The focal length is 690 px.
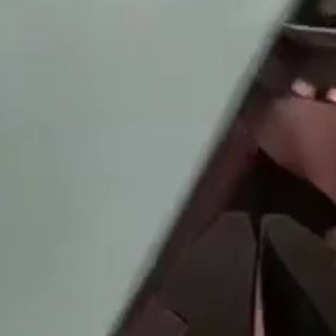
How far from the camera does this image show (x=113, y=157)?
0.259m

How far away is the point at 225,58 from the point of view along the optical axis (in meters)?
0.274

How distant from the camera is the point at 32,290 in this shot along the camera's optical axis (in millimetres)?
254

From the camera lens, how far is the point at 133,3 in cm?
24.9

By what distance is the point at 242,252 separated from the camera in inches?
3.53

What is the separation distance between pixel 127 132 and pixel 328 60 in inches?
3.15

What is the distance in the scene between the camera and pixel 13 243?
9.72 inches

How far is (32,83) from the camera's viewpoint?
237 millimetres

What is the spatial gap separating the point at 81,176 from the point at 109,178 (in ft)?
0.037

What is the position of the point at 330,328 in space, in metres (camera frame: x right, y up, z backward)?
(0.016, -0.016, -0.069)

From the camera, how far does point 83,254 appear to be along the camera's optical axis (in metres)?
0.262

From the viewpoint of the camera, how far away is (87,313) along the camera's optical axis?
0.878 feet

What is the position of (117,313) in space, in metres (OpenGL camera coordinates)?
(-0.019, -0.057, -0.274)

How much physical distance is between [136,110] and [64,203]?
4.4 cm

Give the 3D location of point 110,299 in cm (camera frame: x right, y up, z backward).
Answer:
(-2.2, -5.1, -27.2)
